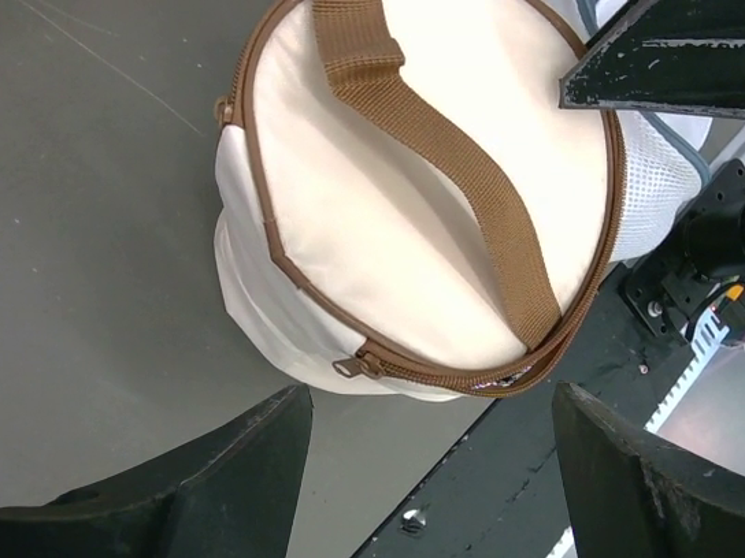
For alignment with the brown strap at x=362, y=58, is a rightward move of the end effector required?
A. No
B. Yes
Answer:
A
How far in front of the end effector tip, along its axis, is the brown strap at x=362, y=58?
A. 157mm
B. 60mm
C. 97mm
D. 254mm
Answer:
C
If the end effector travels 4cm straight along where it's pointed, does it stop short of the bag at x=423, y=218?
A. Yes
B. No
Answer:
A
